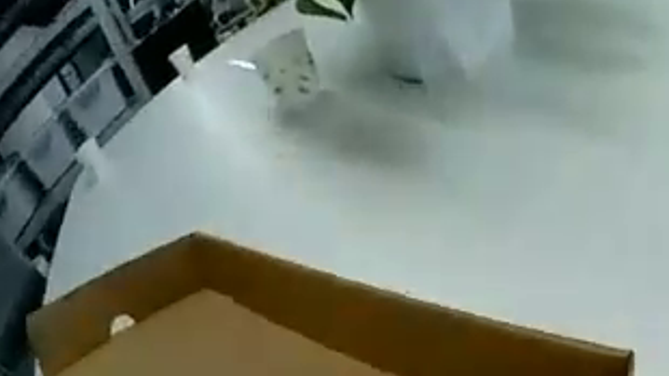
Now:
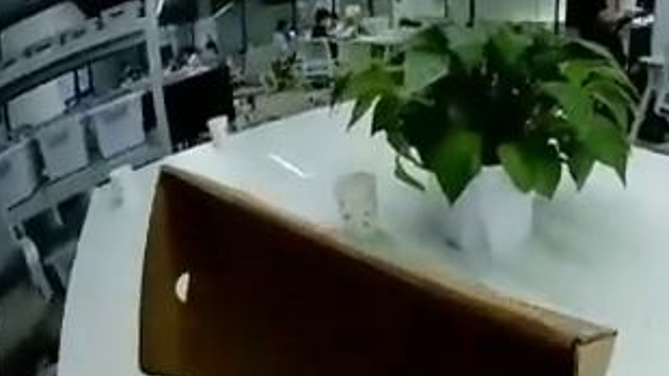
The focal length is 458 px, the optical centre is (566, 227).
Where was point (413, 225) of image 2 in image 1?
[359, 72]
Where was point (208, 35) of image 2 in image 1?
out of view
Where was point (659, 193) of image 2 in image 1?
out of view
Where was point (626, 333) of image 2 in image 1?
out of view
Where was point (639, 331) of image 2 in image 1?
out of view
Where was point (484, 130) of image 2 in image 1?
out of view
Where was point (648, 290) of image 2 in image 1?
out of view
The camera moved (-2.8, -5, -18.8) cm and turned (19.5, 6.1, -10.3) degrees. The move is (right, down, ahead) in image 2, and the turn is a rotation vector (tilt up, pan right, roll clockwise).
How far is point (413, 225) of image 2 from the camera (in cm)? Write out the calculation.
Match in image 1: (359, 72)
Lens distortion: too large to triangulate
Estimated depth ≈ 66.4 cm
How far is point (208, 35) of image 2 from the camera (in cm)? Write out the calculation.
Match in image 1: out of view, so can't triangulate
Estimated depth ≈ 379.4 cm
